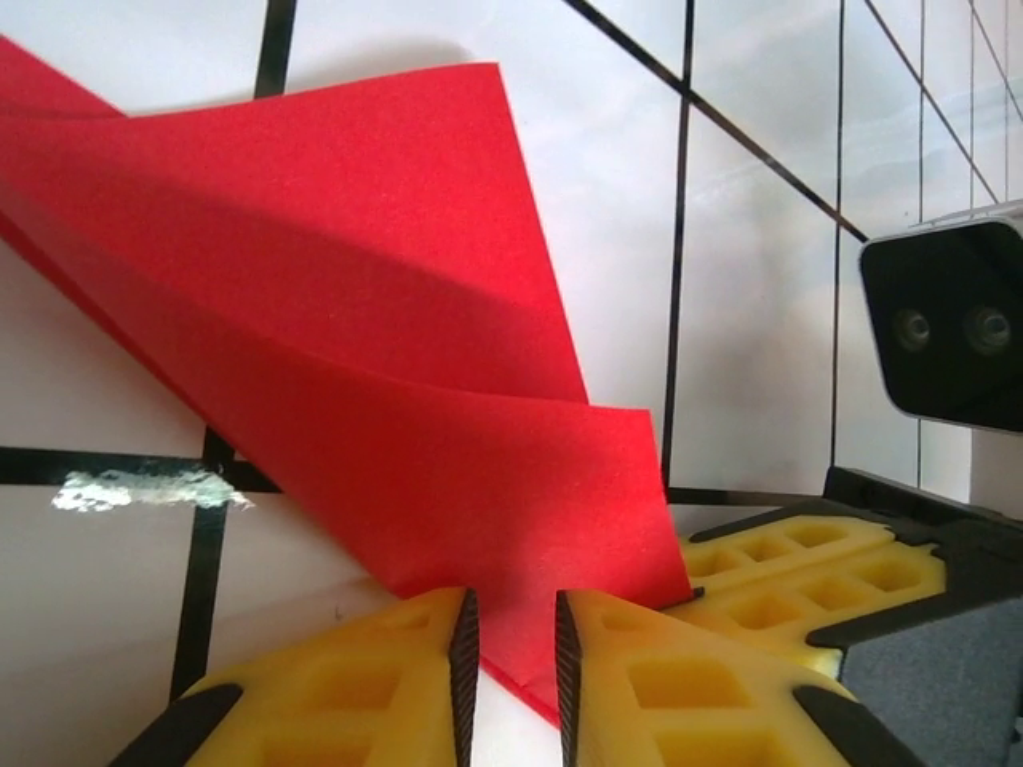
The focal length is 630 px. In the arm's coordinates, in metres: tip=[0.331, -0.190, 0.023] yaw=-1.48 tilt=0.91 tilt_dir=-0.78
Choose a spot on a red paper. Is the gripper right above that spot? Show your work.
Red paper: pixel (322, 262)
Spot straight below the gripper: (478, 605)
Gap right in the image: about -0.026 m
Gap up in the image: about 0.052 m
Image right, in the arm's axes = (cos(yaw), sin(yaw)) = (cos(-1.48), sin(-1.48)) = (0.091, -0.996)
Image up, in the arm's axes = (-sin(yaw), cos(yaw)) = (0.996, 0.091)
Move = gap right * image right + gap up * image up = -0.026 * (0.091, -0.996) + 0.052 * (0.996, 0.091) = (0.049, 0.031) m
Goal = tip + move = (0.331, -0.190) + (0.049, 0.031) = (0.380, -0.159) m
Distance to move = sqrt(0.049^2 + 0.031^2) = 0.058 m
Lined up (within 0.02 m)? 0.058 >= 0.02, so no
